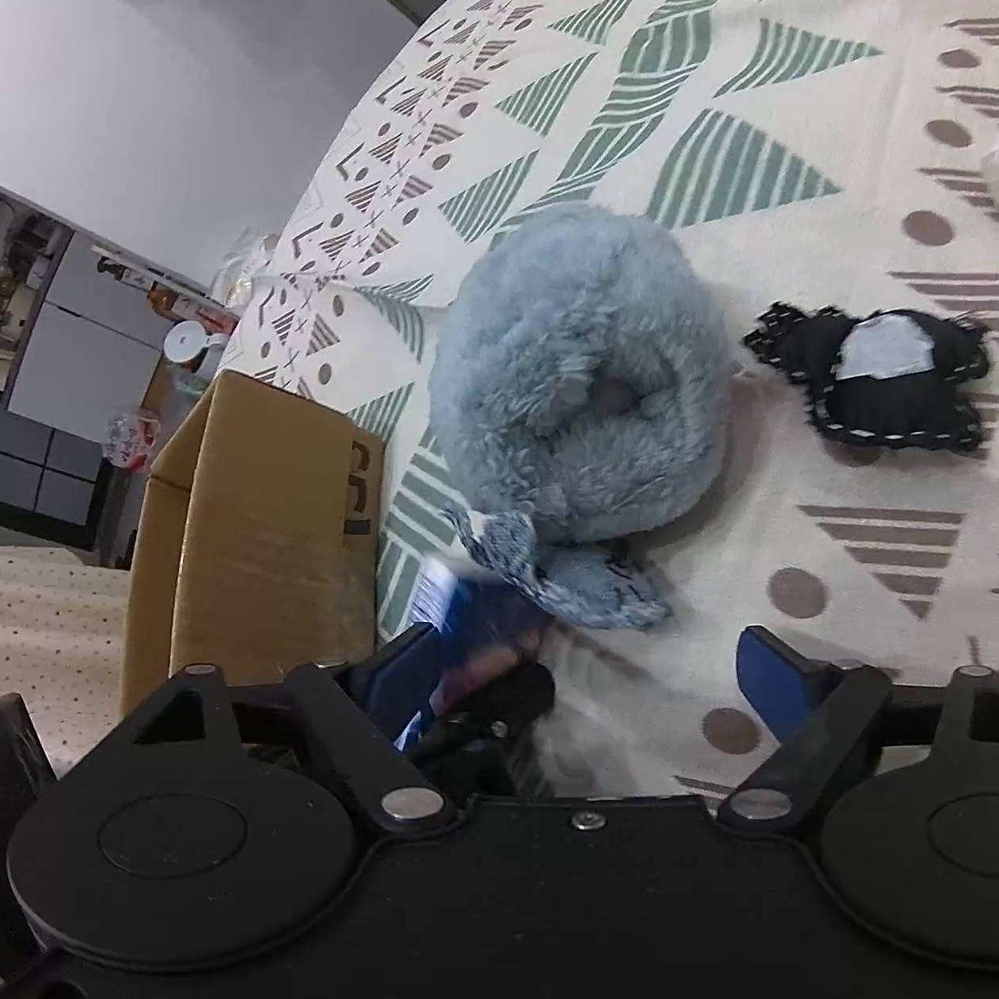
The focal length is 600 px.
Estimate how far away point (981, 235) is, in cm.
14.8
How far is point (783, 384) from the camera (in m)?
0.16
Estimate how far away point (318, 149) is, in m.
1.18
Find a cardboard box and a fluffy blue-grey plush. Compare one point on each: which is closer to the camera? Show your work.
Cardboard box: pixel (254, 555), depth ≈ 19.9 cm
Fluffy blue-grey plush: pixel (581, 361), depth ≈ 12.7 cm
Comparison: 12.7 < 19.9
Answer: fluffy blue-grey plush
